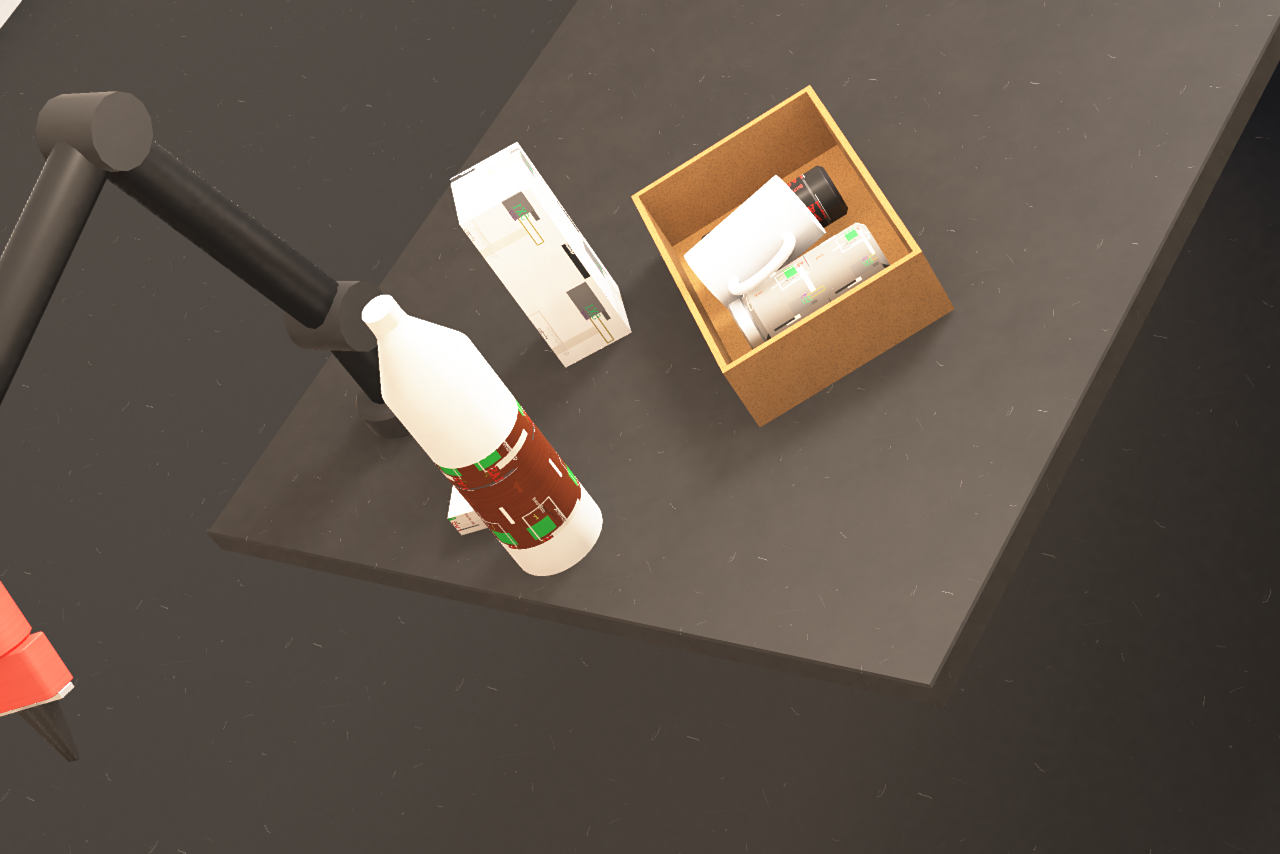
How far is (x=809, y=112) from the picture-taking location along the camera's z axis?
237.4 centimetres

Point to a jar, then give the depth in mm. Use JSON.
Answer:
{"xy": [808, 284], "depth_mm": 2184}

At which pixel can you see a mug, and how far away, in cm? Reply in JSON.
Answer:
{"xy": [754, 242], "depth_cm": 222.2}

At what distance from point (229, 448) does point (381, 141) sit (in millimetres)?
685

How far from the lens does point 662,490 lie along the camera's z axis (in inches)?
86.87

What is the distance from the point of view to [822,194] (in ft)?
7.528

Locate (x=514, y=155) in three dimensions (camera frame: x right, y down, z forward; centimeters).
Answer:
(-11.5, -24.9, 228.6)

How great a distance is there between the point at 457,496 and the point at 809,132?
0.488m

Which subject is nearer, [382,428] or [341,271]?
[382,428]

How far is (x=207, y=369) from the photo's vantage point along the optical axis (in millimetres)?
4139

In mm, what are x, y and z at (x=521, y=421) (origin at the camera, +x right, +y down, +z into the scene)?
(-101, -5, 2121)

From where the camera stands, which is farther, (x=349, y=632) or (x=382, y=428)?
(x=349, y=632)

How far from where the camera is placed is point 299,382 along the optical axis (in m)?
3.989

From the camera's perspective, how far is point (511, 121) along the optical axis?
2.707m

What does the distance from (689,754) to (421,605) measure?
1.898 ft

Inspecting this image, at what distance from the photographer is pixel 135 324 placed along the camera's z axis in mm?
4336

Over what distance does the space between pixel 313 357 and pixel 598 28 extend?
1.398 metres

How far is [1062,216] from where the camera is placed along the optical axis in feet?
7.190
